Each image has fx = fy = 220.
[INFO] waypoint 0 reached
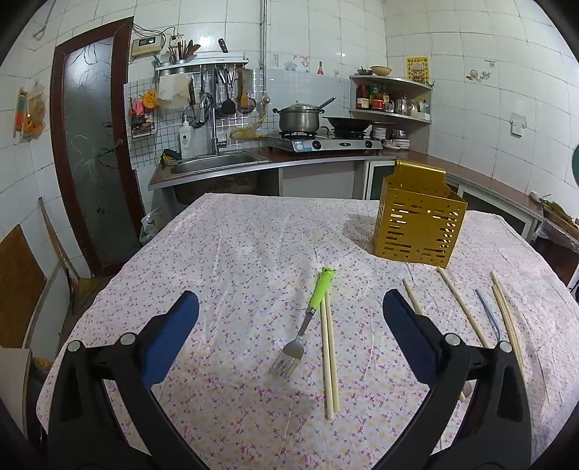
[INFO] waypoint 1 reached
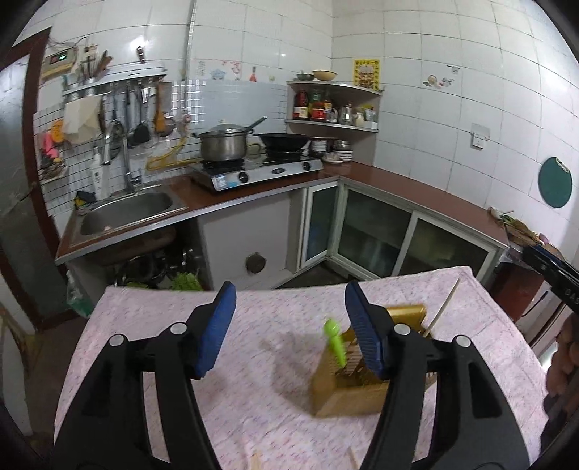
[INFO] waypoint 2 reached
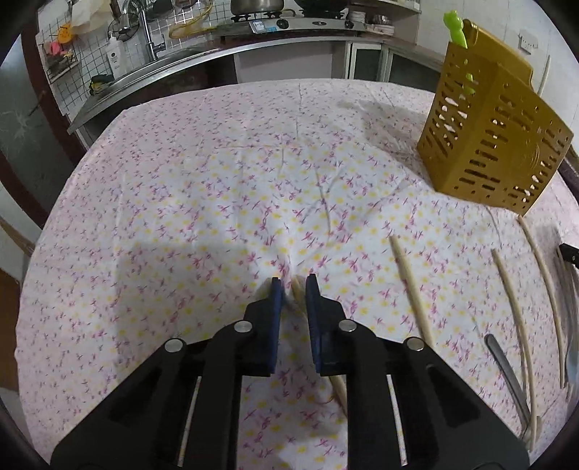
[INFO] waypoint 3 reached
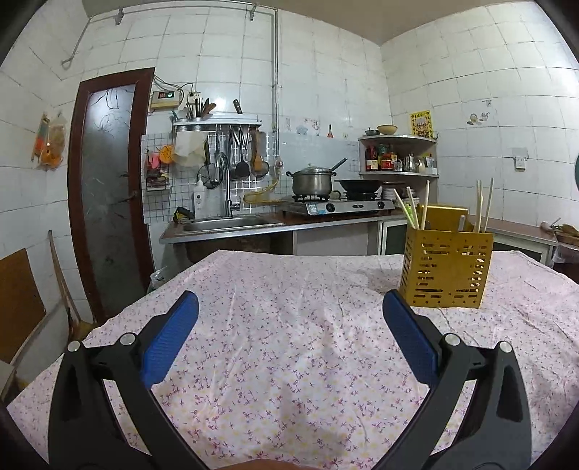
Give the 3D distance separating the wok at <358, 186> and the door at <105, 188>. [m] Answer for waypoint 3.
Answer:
About 1.752 meters.
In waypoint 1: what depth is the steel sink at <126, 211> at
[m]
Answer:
About 0.821 meters.
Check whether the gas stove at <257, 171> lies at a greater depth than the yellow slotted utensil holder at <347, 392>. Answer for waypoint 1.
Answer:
Yes.
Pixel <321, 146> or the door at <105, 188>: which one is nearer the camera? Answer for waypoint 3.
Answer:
The door at <105, 188>.
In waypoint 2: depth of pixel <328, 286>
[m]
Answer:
About 0.125 meters.
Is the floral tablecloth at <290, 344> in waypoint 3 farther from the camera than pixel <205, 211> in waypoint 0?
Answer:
No.
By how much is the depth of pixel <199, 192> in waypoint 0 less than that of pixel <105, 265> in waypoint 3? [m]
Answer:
0.170 meters.
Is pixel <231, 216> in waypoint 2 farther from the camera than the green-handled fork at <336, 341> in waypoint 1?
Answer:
No.
